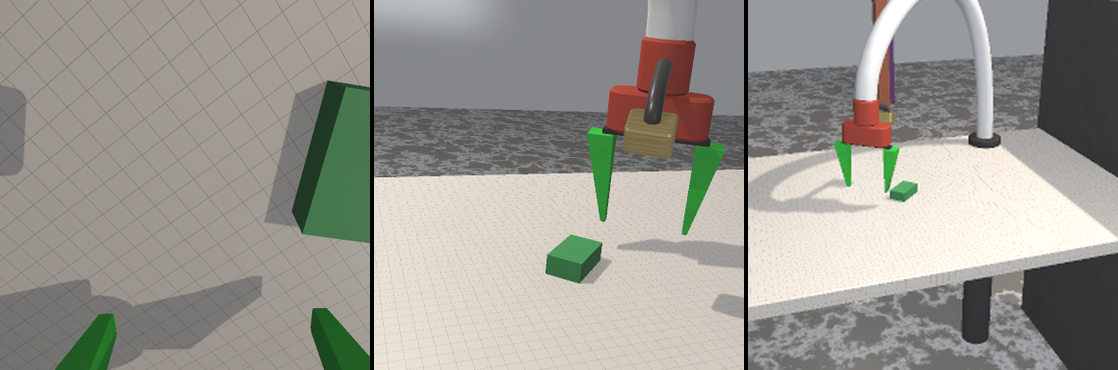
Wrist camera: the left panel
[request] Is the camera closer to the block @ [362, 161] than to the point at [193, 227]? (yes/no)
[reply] Yes
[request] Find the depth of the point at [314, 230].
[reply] 0.137 metres
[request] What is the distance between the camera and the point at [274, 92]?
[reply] 0.137 metres
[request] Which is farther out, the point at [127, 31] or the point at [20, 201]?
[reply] The point at [20, 201]
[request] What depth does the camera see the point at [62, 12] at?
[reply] 0.132 metres
